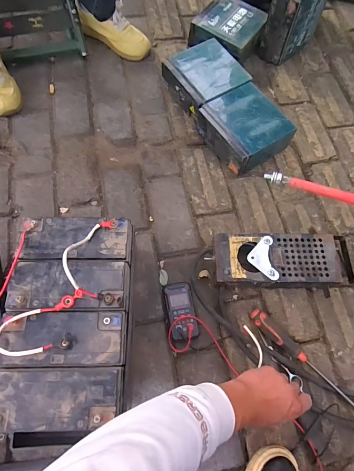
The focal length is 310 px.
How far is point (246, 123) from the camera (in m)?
0.719
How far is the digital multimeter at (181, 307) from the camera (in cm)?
61.8
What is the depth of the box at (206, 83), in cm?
81.7
